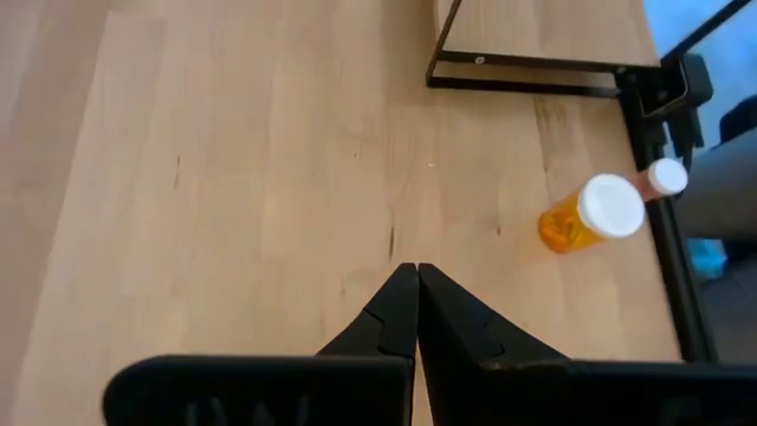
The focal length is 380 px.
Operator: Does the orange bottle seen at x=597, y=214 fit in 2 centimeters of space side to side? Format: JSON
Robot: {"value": false}
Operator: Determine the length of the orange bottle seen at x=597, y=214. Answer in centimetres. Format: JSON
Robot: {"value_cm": 7.6}
